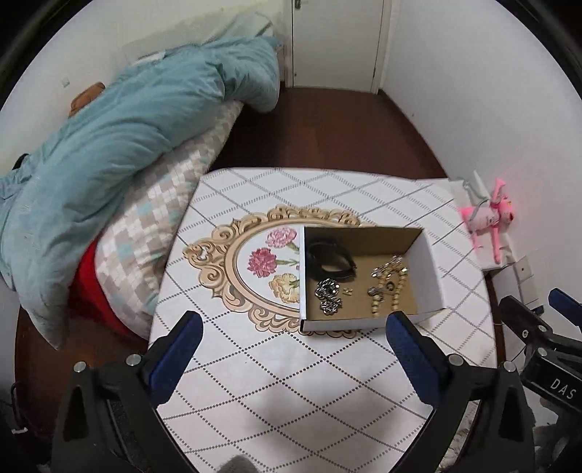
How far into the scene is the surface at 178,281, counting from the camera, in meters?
0.312 meters.
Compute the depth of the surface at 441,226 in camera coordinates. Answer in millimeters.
365 millimeters.
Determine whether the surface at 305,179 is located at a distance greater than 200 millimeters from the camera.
Yes.
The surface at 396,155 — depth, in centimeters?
119.0 centimeters.
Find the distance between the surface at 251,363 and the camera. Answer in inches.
10.0 inches.
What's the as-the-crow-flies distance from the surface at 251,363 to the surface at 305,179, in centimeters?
33.5 centimeters.
